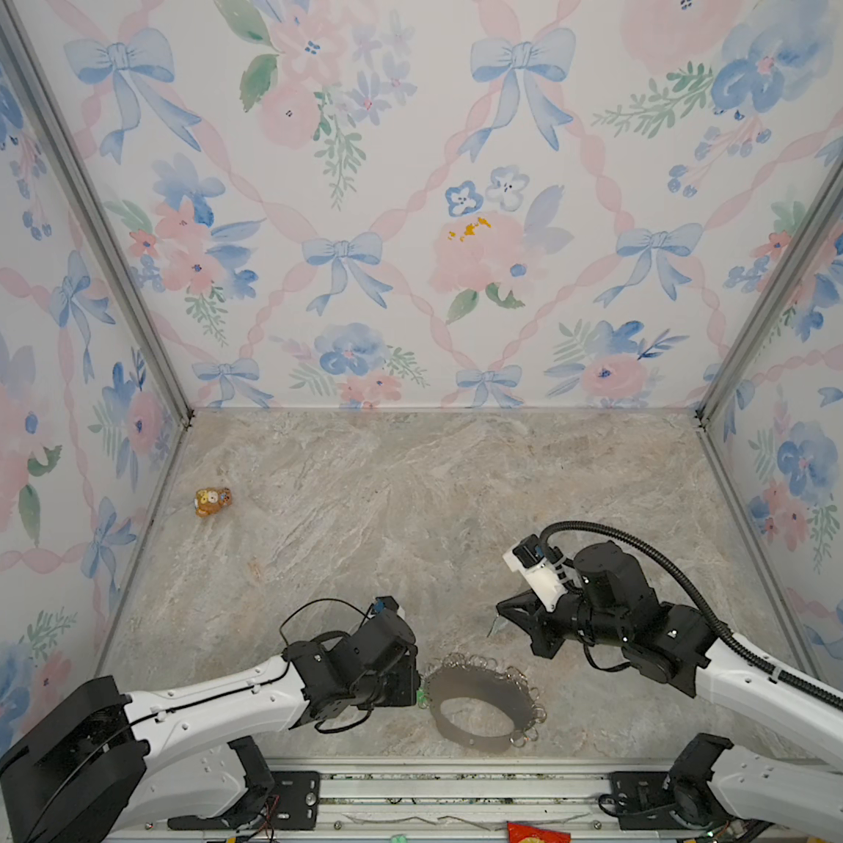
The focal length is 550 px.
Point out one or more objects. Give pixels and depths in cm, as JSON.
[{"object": "small brown bear toy", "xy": [207, 501], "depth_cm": 103.6}]
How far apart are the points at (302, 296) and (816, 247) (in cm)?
90.4
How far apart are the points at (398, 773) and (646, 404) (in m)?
0.940
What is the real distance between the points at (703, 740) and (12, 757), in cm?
73.9
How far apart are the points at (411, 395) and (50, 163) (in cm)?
73.9
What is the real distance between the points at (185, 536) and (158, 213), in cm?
56.7
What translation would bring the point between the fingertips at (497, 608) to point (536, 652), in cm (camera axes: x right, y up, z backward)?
3.7, -3.5, 8.3
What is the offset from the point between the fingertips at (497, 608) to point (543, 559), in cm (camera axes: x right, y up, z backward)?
4.2, 8.7, 10.0
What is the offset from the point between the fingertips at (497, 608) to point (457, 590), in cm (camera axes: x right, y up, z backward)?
-4.4, -1.5, -17.9
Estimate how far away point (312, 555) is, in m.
1.009
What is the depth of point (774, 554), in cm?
106.8
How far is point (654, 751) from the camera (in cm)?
80.5
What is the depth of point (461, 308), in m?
1.069
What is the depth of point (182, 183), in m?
0.883
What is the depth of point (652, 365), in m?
1.191
